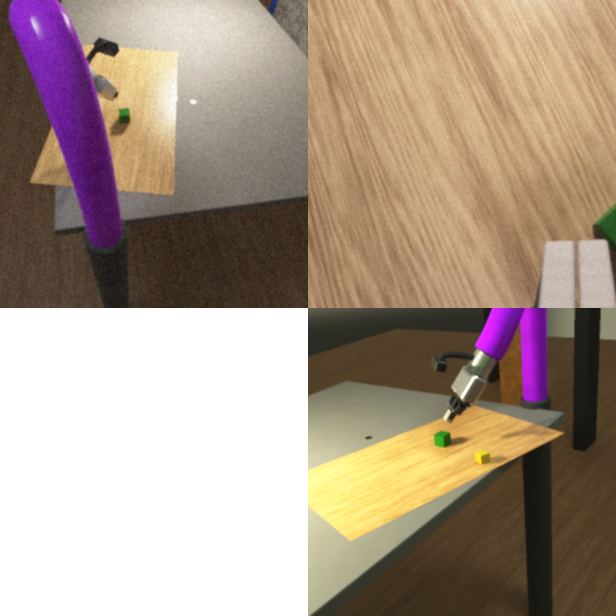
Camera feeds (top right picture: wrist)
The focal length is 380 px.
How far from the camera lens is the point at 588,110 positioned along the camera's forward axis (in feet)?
0.658

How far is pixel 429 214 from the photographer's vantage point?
0.688 feet

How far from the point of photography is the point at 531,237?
19.5cm

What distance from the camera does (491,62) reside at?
21.9 centimetres

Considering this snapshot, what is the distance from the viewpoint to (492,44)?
0.725 feet
